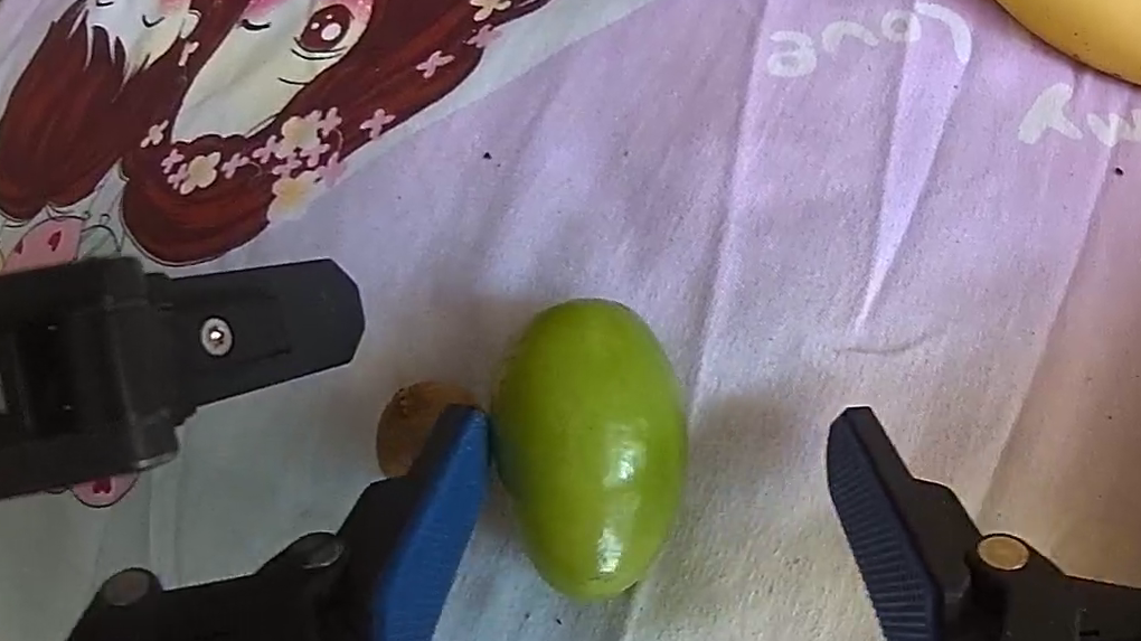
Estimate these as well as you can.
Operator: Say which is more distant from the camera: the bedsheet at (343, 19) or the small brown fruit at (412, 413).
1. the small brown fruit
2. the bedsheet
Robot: 2.
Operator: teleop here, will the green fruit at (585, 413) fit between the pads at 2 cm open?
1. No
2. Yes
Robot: 1.
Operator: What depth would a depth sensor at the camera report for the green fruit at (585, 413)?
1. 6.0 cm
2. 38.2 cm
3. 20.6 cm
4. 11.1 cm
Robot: 4.
